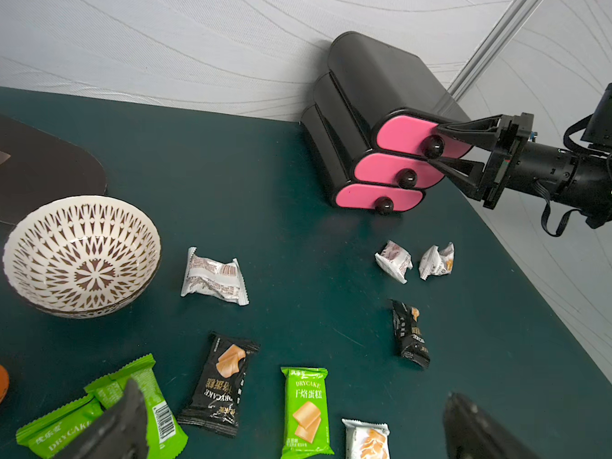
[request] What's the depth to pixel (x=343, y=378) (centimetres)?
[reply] 34.2 centimetres
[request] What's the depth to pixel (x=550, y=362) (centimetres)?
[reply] 50.2 centimetres
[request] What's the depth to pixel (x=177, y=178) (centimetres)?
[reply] 41.0 centimetres
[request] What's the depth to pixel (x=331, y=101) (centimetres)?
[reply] 50.9 centimetres
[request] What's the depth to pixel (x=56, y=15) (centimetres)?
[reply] 34.9 centimetres
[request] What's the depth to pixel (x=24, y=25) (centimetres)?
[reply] 34.2 centimetres
